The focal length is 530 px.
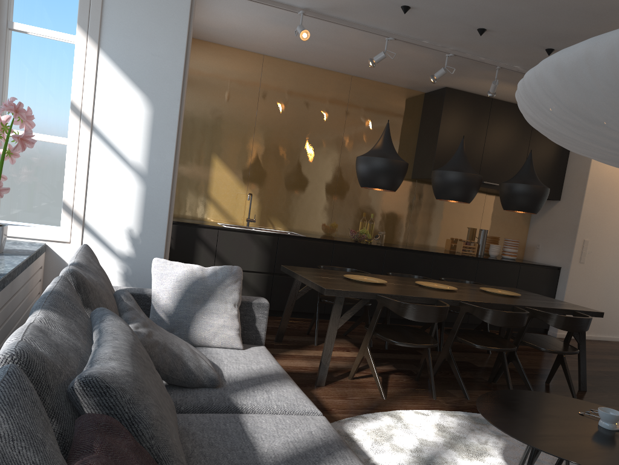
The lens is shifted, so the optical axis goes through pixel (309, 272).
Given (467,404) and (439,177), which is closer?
(467,404)

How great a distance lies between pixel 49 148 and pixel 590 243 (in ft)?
59.7

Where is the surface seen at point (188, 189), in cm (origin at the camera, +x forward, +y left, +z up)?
(588, 133, 91)

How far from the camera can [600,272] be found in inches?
271

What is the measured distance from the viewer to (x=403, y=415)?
10.9 ft

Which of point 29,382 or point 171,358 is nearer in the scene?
point 29,382

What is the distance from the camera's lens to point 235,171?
19.7ft

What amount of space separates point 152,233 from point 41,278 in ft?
2.07

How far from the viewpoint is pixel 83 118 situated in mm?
2877

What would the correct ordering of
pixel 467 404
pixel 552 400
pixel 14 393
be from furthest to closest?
1. pixel 467 404
2. pixel 552 400
3. pixel 14 393

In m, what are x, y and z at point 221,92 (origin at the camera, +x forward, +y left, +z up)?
(5.83, 0.96, 1.96)

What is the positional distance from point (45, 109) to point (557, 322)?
1967 centimetres

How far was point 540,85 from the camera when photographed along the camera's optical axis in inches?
53.5

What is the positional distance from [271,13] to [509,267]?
13.3 ft

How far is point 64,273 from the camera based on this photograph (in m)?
1.78

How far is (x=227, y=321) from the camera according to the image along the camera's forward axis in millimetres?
2719

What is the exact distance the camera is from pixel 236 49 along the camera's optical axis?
19.1ft

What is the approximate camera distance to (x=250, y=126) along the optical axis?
5.99 m

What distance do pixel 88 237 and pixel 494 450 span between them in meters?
2.56

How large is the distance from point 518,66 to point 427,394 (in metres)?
3.31

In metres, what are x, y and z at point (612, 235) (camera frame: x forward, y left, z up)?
(6.85, -3.88, 0.48)

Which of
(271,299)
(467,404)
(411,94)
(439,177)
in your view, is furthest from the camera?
(411,94)

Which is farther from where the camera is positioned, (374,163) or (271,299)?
(271,299)
